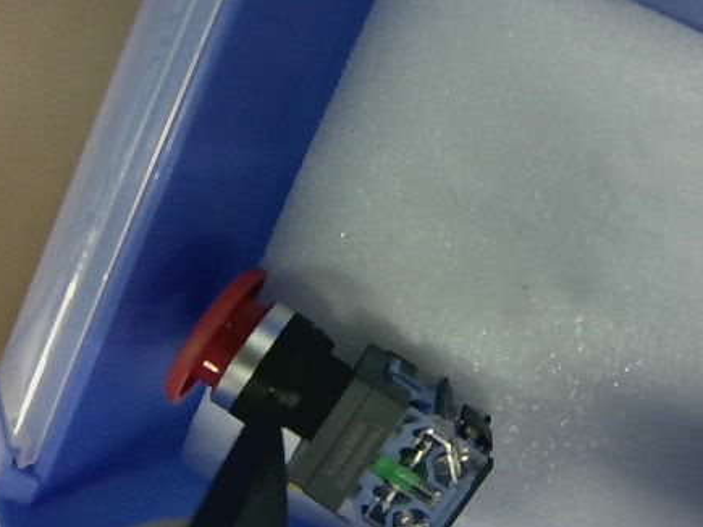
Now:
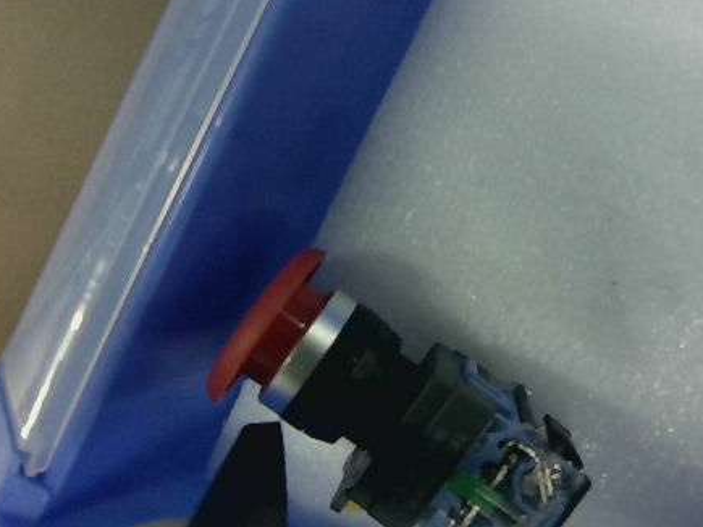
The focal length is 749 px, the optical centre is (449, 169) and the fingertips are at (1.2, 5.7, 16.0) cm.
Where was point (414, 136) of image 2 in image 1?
[345, 163]
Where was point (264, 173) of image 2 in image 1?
[206, 206]
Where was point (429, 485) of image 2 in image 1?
[354, 468]
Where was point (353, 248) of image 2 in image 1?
[295, 263]
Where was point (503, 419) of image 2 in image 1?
[416, 411]
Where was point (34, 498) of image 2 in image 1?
[25, 487]
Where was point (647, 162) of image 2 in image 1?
[553, 179]
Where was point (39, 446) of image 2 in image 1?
[28, 443]
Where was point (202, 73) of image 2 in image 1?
[147, 117]
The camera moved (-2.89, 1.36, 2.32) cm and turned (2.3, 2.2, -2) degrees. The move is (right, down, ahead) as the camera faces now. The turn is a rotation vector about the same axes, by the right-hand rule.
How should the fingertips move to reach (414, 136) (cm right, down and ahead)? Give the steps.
Same point in image 1: (345, 163)
Lens distortion: small
Corrected for the turn = (345, 163) rotated by (-2.3, -2.2, 2) degrees = (315, 189)
Shift in x = 315 − 414 = -99 px
Pixels from centre = 315 − 449 = -134 px
Depth = (focal length × move right − pixels from centre × move ahead) ÷ shift = (749 × (-2.89) − (-134) × 2.32) ÷ (-99) = (-2164.61 − (-310.88)) ÷ (-99) = -1853.73 ÷ (-99) = 18.7 cm
Right of the camera = (x − centre x) × depth ÷ focal length = (414 − 449) × 18.7 ÷ 749 = -0.9 cm
Down from the camera = (y − centre y) × depth ÷ focal length = (136 − 169) × 18.7 ÷ 749 = -0.8 cm
From the fingertips = (right, down, depth) − fingertips = (-0.9, -0.8, 18.7) − (1.2, 5.7, 16.0) = (-2.1, -6.5, 2.7) cm
Would the fingertips close on that exact spot? no
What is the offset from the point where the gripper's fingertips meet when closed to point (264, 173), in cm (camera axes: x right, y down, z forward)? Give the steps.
Same point in image 1: (206, 206)
Lens distortion: small
Corrected for the turn = (206, 206) rotated by (-2.3, -2.2, 2) degrees = (171, 228)
Shift in x = 171 − 264 = -93 px
Pixels from centre = 171 − 449 = -278 px
Depth = (focal length × move right − pixels from centre × move ahead) ÷ shift = (749 × (-2.89) − (-278) × 2.32) ÷ (-93) = (-2164.61 − (-644.96)) ÷ (-93) = -1519.65 ÷ (-93) = 16.3 cm
Right of the camera = (x − centre x) × depth ÷ focal length = (264 − 449) × 16.3 ÷ 749 = -4.0 cm
Down from the camera = (y − centre y) × depth ÷ focal length = (173 − 169) × 16.3 ÷ 749 = 0.1 cm
From the fingertips = (right, down, depth) − fingertips = (-4.0, 0.1, 16.3) − (1.2, 5.7, 16.0) = (-5.2, -5.6, 0.3) cm
Would the fingertips close on that exact spot? no
